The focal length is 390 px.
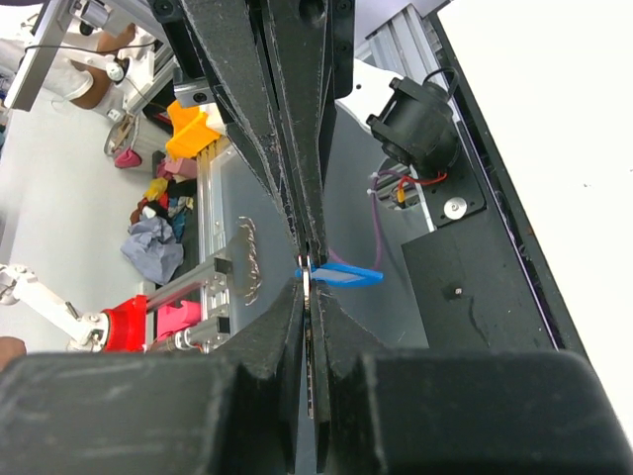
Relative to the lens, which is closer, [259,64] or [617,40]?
[259,64]

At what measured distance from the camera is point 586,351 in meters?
0.38

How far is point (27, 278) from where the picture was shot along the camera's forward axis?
0.75 meters

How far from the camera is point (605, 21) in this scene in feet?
1.47

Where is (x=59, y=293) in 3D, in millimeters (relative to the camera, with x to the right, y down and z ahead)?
(-1290, 290, 1952)

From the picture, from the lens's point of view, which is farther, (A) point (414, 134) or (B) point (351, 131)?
(B) point (351, 131)

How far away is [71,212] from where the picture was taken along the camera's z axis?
7.102ft

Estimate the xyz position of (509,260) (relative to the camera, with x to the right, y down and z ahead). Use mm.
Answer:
(226, 28, 448)

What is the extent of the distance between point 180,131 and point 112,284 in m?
1.61

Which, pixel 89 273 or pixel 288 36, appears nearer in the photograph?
pixel 288 36

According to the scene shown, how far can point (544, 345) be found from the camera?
0.40 m

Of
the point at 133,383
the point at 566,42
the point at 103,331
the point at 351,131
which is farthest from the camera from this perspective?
the point at 103,331

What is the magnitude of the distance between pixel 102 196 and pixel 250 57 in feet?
8.46

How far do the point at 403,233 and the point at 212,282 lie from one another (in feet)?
1.40

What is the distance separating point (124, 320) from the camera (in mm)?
862

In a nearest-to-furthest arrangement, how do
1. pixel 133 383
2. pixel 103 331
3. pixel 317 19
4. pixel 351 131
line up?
pixel 133 383 → pixel 317 19 → pixel 351 131 → pixel 103 331

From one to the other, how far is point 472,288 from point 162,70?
1118mm

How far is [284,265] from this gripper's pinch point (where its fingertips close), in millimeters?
536

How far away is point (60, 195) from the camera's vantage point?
216.6 cm

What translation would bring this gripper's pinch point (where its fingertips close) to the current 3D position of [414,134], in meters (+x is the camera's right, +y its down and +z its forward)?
(0.112, -0.130, 0.273)

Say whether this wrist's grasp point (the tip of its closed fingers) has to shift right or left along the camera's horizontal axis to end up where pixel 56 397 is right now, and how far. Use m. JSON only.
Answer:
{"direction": "left", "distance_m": 0.018}

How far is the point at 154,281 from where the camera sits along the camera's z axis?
7.684 feet

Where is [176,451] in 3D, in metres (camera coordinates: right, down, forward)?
(-0.010, 0.016, 0.029)

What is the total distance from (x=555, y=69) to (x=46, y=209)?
236.3cm

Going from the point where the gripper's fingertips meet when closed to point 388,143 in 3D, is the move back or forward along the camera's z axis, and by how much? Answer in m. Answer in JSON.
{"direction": "forward", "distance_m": 0.292}

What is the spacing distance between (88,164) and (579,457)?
277.5cm

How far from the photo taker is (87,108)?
1.38 m
